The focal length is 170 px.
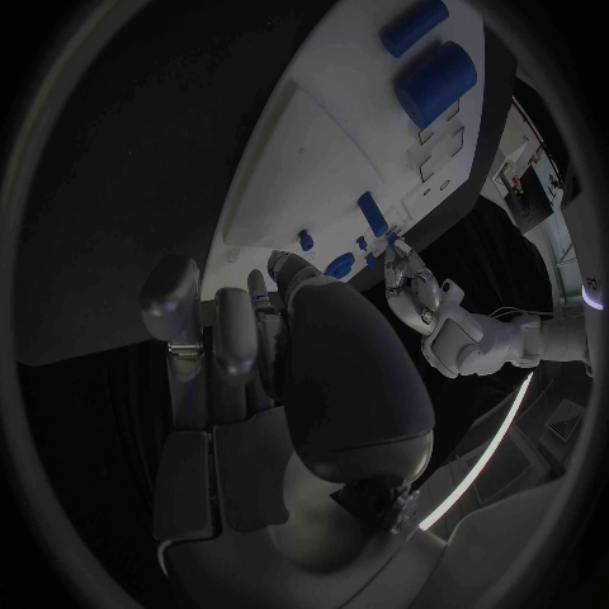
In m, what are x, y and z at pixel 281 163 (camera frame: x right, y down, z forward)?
(-0.012, -0.070, 0.092)

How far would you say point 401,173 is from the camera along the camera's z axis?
0.163 metres

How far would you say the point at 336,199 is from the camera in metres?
0.145

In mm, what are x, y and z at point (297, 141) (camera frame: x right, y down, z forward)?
(-1, -77, 83)

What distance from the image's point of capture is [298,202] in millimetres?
128

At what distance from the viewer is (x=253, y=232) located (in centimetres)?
13.3

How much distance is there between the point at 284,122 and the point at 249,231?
0.074 meters

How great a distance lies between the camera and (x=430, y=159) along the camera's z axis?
0.403ft

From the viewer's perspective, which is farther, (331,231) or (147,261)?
(331,231)

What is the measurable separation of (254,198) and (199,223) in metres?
0.055

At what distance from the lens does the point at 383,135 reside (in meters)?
0.111

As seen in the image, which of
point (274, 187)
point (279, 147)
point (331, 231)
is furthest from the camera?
point (331, 231)

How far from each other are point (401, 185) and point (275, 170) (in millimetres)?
186

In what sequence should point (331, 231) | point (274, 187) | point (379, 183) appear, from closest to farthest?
point (274, 187)
point (379, 183)
point (331, 231)

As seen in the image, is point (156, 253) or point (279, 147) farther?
point (156, 253)

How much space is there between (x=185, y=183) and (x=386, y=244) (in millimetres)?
381

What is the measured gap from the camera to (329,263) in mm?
304

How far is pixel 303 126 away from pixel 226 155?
52mm

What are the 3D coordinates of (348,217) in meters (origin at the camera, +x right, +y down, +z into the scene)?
(0.054, -0.079, 0.179)

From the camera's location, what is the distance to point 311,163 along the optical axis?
10.1 cm

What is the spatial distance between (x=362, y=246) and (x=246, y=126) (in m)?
0.243

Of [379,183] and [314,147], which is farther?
[379,183]

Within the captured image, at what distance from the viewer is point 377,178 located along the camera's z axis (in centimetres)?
14.1
